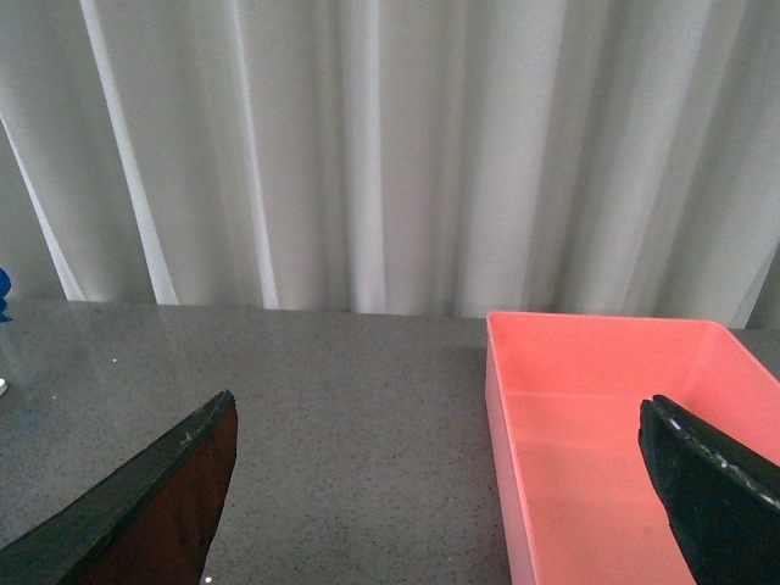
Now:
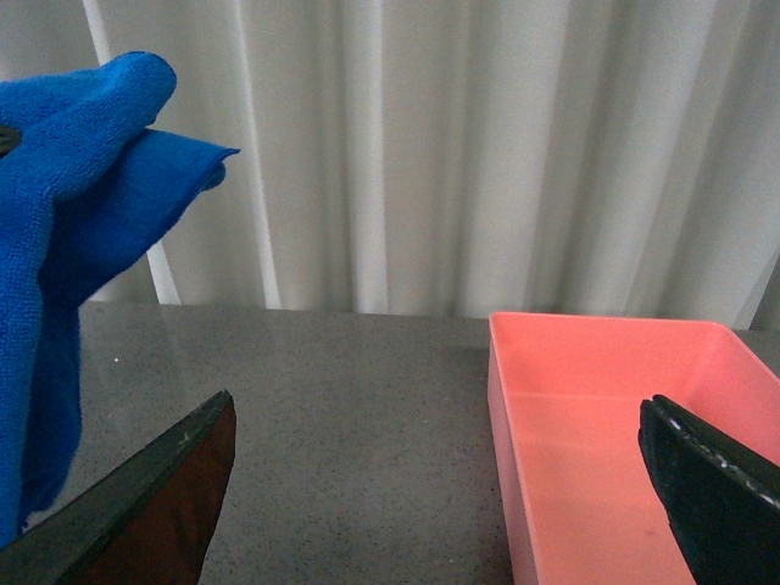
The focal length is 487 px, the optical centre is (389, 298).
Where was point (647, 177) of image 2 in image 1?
[644, 176]
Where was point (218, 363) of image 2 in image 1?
[216, 363]
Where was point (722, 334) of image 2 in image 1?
[718, 333]
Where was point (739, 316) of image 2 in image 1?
[735, 315]
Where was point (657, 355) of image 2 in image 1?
[654, 354]
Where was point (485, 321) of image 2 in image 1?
[483, 320]
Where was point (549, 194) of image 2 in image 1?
[546, 193]
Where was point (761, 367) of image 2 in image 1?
[757, 365]
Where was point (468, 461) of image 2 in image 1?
[466, 460]
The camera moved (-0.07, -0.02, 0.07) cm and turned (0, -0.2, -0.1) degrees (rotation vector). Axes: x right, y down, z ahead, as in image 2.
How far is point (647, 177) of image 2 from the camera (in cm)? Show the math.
Same point in image 1: (644, 176)
Lens distortion: small
Without the rotation = (644, 176) rotated by (0, 0.2, 0.1) degrees = (646, 176)
Disparity in x = 646 - 647 = -1 px, too small to triangulate
Estimated depth ~ 57.3 cm
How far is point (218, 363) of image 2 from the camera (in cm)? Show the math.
Same point in image 1: (216, 363)
Lens distortion: small
Without the rotation = (216, 363) rotated by (0, 0.2, 0.1) degrees = (218, 363)
Disparity in x = 218 - 218 = 0 px, too small to triangulate
Estimated depth ~ 60.8 cm
